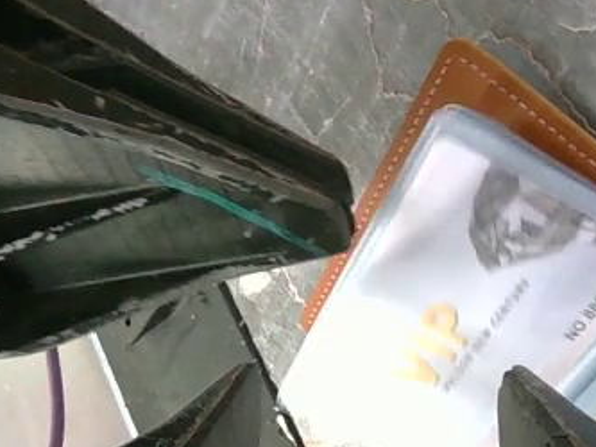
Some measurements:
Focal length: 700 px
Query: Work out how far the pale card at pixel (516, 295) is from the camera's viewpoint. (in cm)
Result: Close to 15.2 cm.
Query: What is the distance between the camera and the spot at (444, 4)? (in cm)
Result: The depth is 19.2 cm.
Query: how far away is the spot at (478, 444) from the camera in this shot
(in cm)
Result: 17.1 cm or so.
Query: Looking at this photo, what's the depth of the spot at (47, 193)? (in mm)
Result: It's 142 mm away.
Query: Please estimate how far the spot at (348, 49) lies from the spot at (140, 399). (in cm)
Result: Straight line: 21.1 cm.
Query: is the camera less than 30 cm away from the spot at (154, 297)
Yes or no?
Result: yes
